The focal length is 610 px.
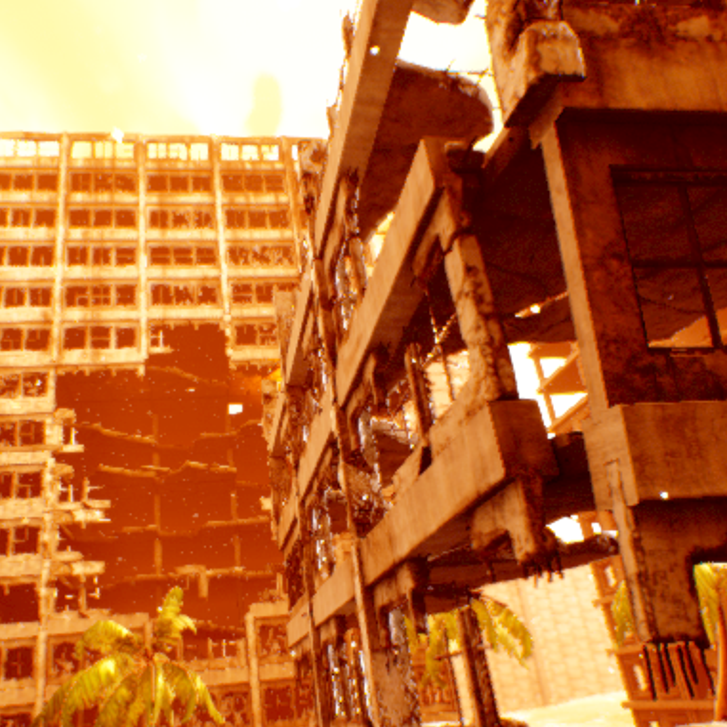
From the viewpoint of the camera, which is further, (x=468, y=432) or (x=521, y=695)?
(x=521, y=695)

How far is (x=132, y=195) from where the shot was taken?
4090cm

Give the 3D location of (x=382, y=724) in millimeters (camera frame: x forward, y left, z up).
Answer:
(7980, -277, -5044)

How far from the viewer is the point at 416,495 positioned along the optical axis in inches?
270

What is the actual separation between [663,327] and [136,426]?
125ft

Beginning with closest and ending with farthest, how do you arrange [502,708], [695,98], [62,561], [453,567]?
[695,98] < [453,567] < [62,561] < [502,708]

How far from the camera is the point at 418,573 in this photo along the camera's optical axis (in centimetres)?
727

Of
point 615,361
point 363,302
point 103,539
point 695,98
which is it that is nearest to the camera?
point 615,361

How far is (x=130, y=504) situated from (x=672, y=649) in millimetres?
33573

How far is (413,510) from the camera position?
696 cm

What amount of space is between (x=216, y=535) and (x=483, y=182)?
35105mm

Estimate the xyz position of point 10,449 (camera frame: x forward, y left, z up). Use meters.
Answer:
(30.32, 18.98, -4.53)

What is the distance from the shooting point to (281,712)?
109ft

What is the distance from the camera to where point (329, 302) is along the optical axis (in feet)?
37.9

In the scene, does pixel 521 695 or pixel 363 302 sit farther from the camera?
pixel 521 695

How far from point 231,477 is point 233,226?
1818 centimetres

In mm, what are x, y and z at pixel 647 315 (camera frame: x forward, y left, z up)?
(9987, -4149, 610)

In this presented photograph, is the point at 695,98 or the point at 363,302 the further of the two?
the point at 363,302

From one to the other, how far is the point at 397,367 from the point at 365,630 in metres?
4.05

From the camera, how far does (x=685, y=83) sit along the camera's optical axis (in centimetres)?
564

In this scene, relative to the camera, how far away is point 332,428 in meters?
10.6

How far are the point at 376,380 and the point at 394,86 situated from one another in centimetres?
406

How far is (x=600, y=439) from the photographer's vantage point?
4625 mm
